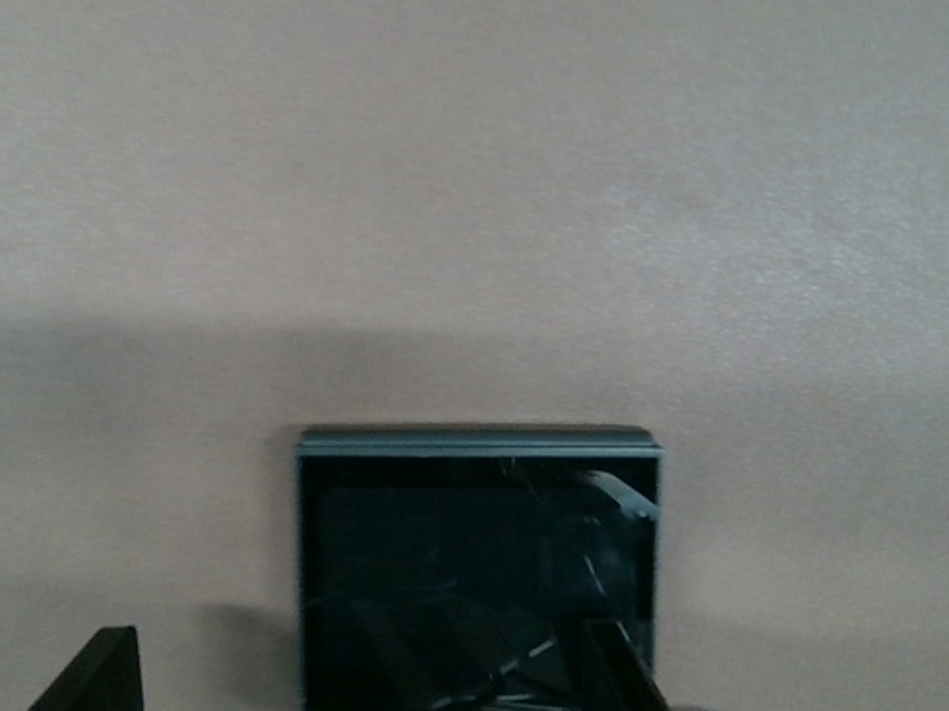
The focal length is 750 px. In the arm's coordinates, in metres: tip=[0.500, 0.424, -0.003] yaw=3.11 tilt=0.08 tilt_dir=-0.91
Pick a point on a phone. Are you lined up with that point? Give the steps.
Phone: pixel (475, 624)
Spot straight below the gripper: (362, 638)
Offset right in the picture ≈ 0.025 m
Offset up in the picture ≈ 0.010 m
Picture right, in the arm's axes = (cos(yaw), sin(yaw)) = (cos(3.11), sin(3.11)) = (-1.000, 0.032)
Picture up, in the arm's axes = (-sin(yaw), cos(yaw)) = (-0.032, -1.000)
Move = offset right × picture right + offset up × picture up = 0.025 × (-1.000, 0.032) + 0.010 × (-0.032, -1.000) = (-0.025, -0.009) m
New position = tip + move = (0.500, 0.424) + (-0.025, -0.009) = (0.475, 0.415) m
Distance to move = √((-0.025)² + (-0.009)²) = 0.027 m
Lined up (within 0.02 m)? 0.027 ≥ 0.02, so no
